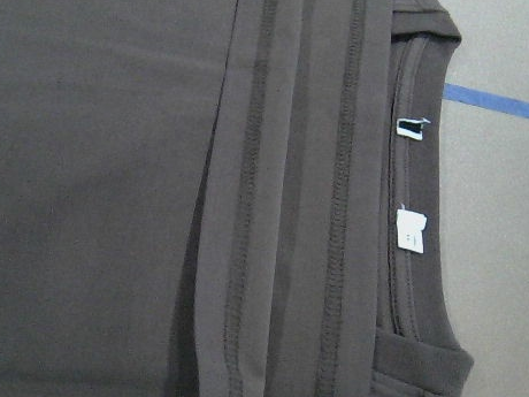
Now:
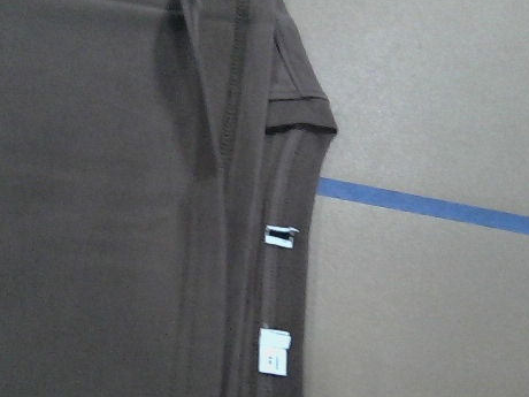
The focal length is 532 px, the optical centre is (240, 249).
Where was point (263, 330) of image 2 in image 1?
[400, 211]
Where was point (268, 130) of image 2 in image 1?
[393, 36]
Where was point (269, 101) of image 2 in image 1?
[393, 11]
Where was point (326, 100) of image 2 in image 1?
[447, 13]
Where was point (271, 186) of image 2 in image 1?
[400, 86]
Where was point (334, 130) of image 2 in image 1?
[457, 39]
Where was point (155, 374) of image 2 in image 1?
[296, 242]
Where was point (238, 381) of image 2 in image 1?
[377, 252]
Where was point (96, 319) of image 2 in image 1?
[236, 189]
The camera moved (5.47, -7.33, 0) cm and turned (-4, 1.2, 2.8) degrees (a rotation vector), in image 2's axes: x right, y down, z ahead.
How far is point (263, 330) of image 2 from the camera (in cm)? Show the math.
In image 1: (400, 211)
Lens distortion: small
With the camera's turn undone = (400, 211) rotated by (4, -1.2, -2.8) degrees = (386, 166)
Disparity in y = 166 - 330 = -164 px
Pixels from centre = 166 - 249 = -83 px
Depth = (focal length × move down - pixels from centre × move ahead) / disparity = (532 × (-7.33) - (-83) × 0) / (-164) = (-3899.56 - 0) / (-164) = -3899.56 / (-164) = 23.8 cm
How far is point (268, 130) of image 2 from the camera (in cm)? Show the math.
In image 1: (393, 36)
Lens distortion: small
With the camera's turn undone = (393, 36) rotated by (4, -1.2, -2.8) degrees = (374, -14)
Disparity in y = -14 - 130 = -144 px
Pixels from centre = -14 - 249 = -263 px
Depth = (focal length × move down - pixels from centre × move ahead) / disparity = (532 × (-7.33) - (-263) × 0) / (-144) = (-3899.56 - 0) / (-144) = -3899.56 / (-144) = 27.1 cm
